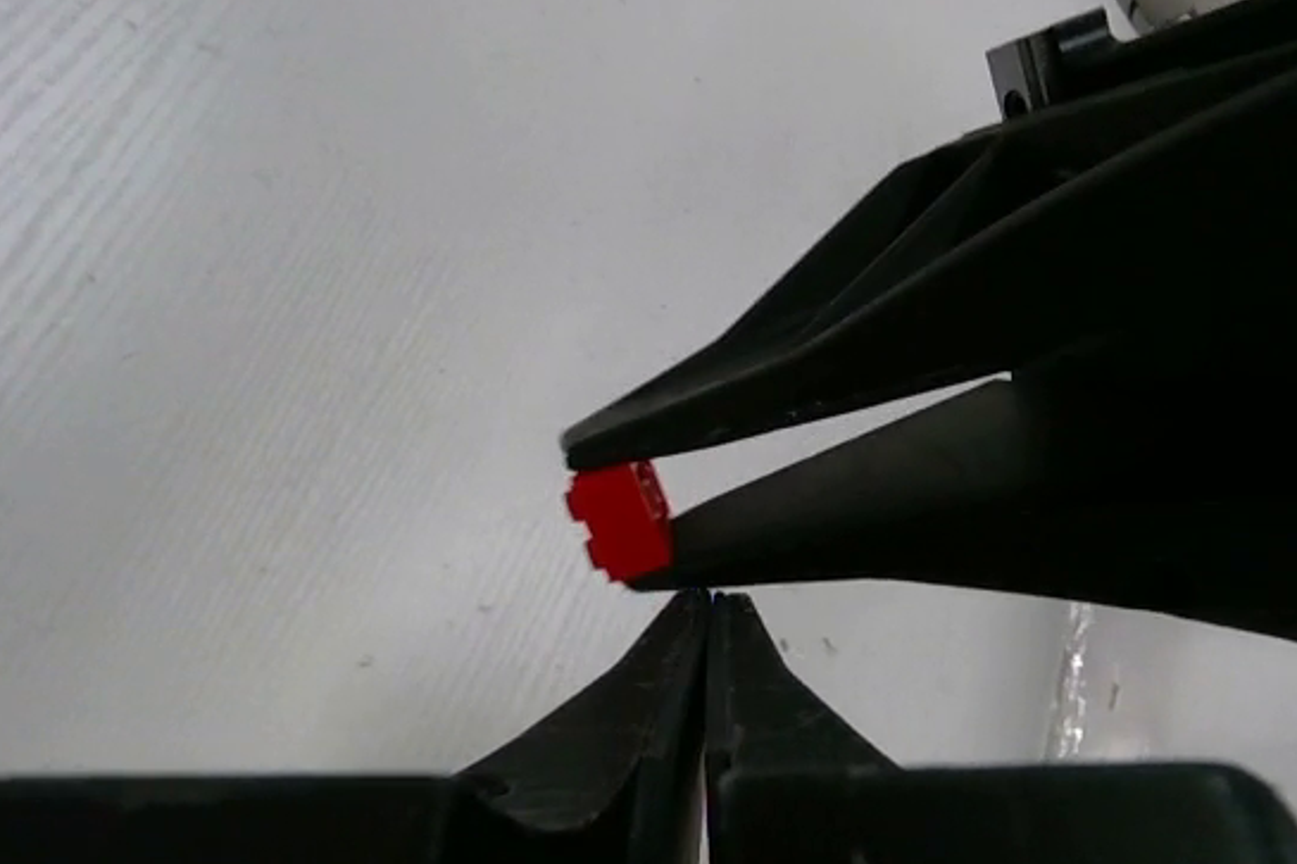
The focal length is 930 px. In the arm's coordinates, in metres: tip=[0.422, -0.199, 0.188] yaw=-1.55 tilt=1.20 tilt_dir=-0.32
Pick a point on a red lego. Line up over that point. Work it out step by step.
Red lego: at (622, 505)
Spot straight below the gripper: (705, 609)
Offset right in the image ≈ -0.020 m
Offset up in the image ≈ 0.013 m
Image right, in the arm's axes = (cos(yaw), sin(yaw)) = (cos(-1.55), sin(-1.55)) = (0.021, -1.000)
Image up, in the arm's axes = (-sin(yaw), cos(yaw)) = (1.000, 0.021)
Move = offset right × image right + offset up × image up = -0.020 × (0.021, -1.000) + 0.013 × (1.000, 0.021) = (0.013, 0.020) m
Goal = tip + move = (0.422, -0.199) + (0.013, 0.020) = (0.435, -0.179) m
Distance to move = √(0.013² + 0.020²) = 0.024 m
Lined up already (within 0.02 m)? 0.024 ≥ 0.02, so no
